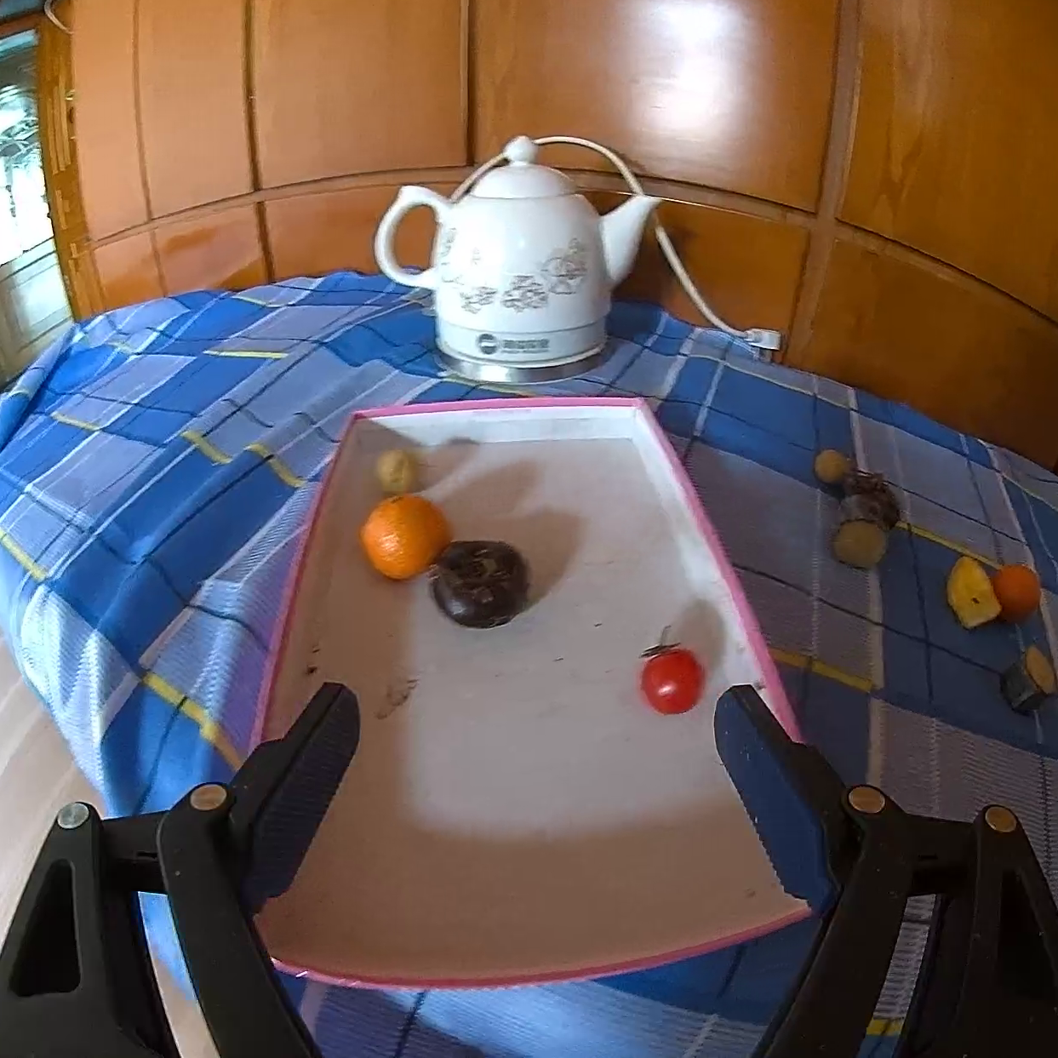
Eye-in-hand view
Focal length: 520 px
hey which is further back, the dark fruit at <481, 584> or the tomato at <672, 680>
The dark fruit.
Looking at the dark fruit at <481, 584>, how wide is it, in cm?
4.2 cm.
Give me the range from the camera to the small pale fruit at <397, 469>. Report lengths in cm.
27.8 cm.
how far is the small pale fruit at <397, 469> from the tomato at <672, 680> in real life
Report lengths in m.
0.181 m.
